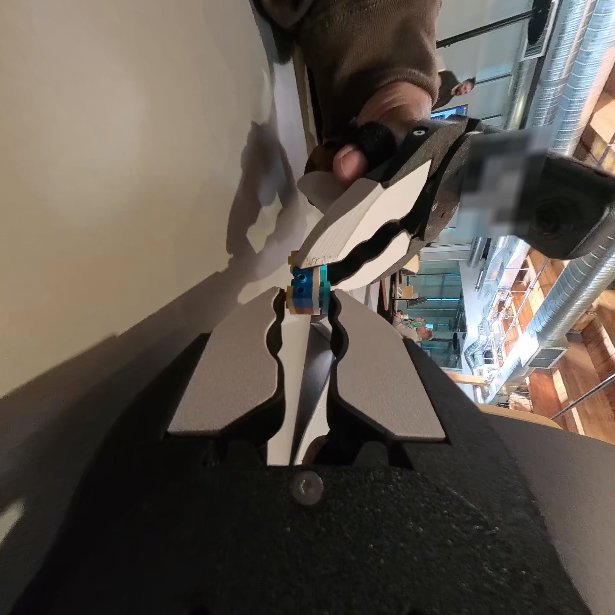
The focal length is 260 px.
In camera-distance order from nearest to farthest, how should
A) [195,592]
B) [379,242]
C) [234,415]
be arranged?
[195,592] → [234,415] → [379,242]

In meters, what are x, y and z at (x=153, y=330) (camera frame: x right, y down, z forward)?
(-0.063, 0.009, 0.106)

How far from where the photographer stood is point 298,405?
245mm

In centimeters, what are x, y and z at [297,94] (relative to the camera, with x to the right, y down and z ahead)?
(-0.9, -19.5, 23.5)

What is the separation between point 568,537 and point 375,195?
604mm

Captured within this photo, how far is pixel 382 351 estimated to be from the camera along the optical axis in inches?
3.51

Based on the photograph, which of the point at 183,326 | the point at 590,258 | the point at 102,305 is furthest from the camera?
the point at 590,258

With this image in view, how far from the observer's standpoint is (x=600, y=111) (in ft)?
10.752

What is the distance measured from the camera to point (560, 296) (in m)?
3.080

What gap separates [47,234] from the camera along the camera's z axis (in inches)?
2.96

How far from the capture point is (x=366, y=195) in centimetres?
12.5

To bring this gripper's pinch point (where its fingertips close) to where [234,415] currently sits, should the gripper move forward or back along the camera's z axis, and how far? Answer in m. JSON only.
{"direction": "back", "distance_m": 0.078}

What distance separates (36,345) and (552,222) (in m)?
0.237

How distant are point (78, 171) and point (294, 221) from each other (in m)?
0.167

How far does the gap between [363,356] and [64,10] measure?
141 mm

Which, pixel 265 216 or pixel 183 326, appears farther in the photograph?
pixel 265 216

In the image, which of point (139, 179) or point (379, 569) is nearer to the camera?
point (379, 569)

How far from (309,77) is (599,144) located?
5.173 m

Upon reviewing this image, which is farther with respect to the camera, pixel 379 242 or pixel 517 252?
pixel 517 252

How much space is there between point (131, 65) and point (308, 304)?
0.116 m

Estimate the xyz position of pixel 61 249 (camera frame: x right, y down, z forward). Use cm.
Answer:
(-7.5, -1.8, 7.8)

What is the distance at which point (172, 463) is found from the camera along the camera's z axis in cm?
5.7

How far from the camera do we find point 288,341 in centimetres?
22.4

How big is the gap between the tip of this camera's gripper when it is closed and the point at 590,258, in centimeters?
378.4

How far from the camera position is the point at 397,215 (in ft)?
0.492

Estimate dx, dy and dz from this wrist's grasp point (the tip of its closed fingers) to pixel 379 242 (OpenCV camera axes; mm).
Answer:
(46, -34, 22)

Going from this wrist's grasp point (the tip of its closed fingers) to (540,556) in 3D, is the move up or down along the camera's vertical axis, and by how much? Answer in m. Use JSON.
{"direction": "down", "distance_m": 0.052}
